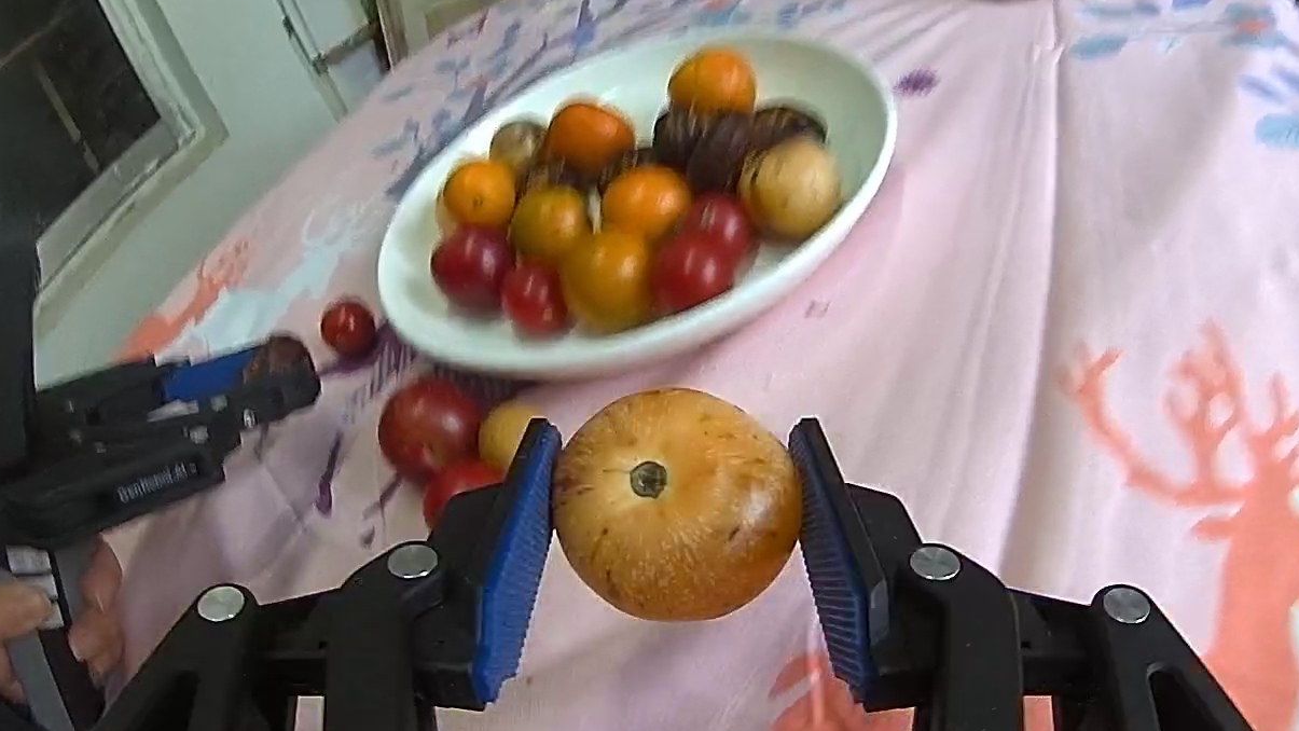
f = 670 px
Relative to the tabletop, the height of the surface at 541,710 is 0 cm.
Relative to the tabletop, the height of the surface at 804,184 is 3 cm.
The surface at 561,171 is 3 cm above the tabletop.
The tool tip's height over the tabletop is 7 cm.
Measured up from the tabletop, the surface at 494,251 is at 3 cm.
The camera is 17 cm above the tabletop.
